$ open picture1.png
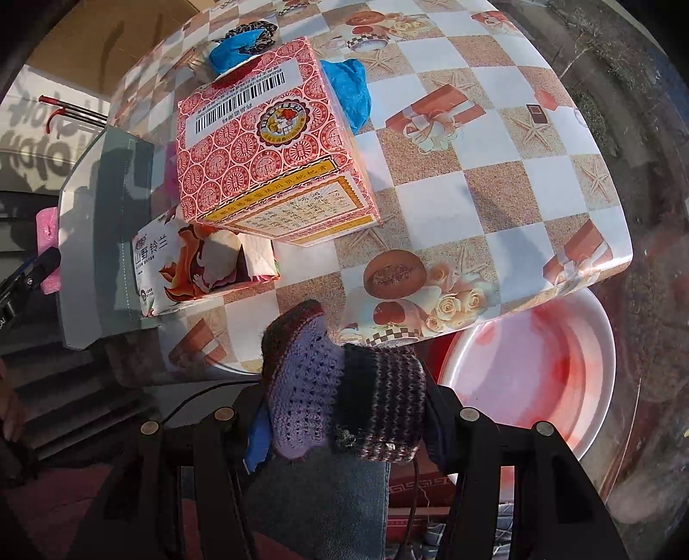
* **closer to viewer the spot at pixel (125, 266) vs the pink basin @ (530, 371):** the spot at pixel (125, 266)
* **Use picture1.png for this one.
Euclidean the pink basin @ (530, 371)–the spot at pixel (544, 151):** 36.8cm
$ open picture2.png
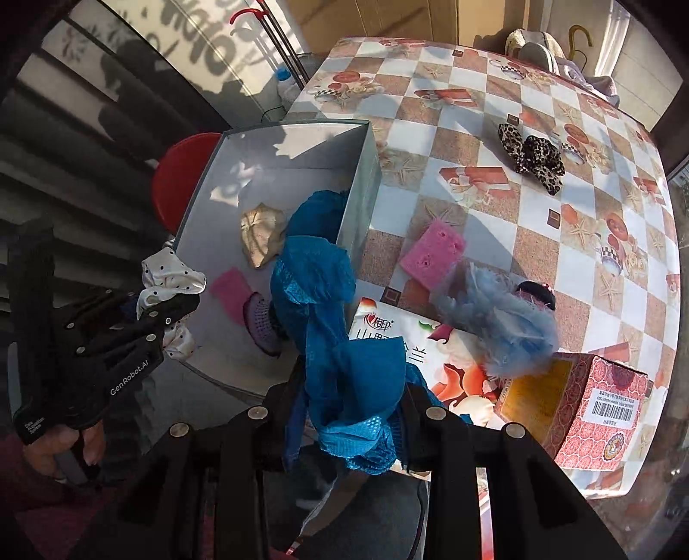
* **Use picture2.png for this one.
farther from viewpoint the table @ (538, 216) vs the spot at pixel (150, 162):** the spot at pixel (150, 162)
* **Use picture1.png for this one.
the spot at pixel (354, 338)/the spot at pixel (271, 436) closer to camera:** the spot at pixel (271, 436)
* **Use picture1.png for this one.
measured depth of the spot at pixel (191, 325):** 28.3cm
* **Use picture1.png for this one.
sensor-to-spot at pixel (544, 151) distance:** 17.9cm
